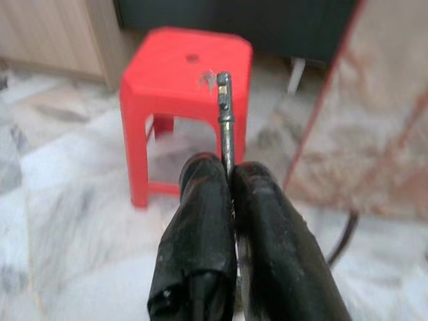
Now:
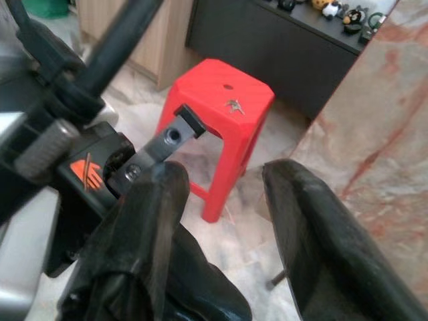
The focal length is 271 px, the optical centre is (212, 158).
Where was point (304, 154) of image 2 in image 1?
[333, 111]
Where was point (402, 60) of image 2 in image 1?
out of view
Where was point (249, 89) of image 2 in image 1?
[219, 50]
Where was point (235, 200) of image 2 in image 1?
hidden
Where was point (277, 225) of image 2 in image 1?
on the gripper
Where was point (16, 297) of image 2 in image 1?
moved
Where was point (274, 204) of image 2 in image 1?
on the gripper
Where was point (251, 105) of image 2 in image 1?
[230, 70]
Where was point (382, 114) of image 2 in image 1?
out of view
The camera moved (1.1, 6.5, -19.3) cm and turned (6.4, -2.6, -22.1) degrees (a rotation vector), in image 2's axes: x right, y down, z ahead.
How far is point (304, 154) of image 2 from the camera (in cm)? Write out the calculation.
Same point in image 1: (333, 111)
Lens distortion: small
Corrected for the turn = (333, 111) rotated by (-6.4, 2.6, 22.1) degrees = (351, 192)
Shift in x = 351 - 304 = 47 px
Pixels from centre = 351 - 212 = 139 px
Depth = (focal length * move right - pixels from centre * move ahead) / shift = (271 * 1.1 - 139 * (-19.3)) / 47 = (298.1 - (-2682.7)) / 47 = 2980.8 / 47 = 63.4 cm
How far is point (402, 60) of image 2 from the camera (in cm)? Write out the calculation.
Same point in image 1: out of view, so can't triangulate
Depth: about 45.1 cm
